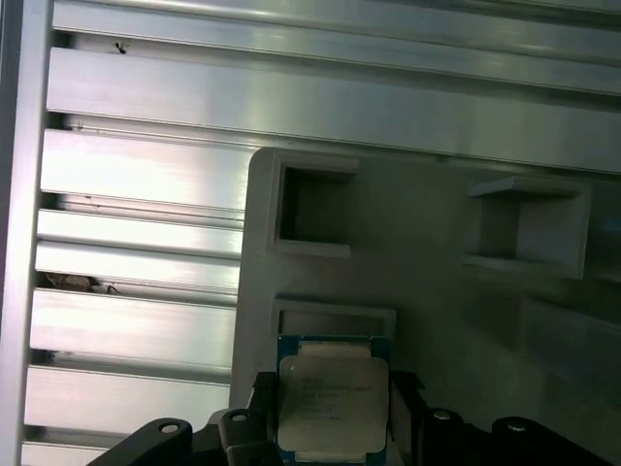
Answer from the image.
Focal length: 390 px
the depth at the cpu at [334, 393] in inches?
I'd estimate 5.8 inches.

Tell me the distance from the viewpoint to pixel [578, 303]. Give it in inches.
Approximately 7.5 inches.

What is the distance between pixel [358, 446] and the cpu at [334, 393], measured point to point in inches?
Estimated: 0.9 inches.

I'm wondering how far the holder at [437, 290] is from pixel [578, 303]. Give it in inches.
Best guess: 2.9 inches.

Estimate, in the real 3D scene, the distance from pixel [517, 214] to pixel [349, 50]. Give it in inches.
I get 4.6 inches.

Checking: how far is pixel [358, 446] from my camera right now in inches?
Roughly 5.9 inches.

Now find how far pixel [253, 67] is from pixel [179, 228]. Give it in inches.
Somewhere around 3.5 inches.

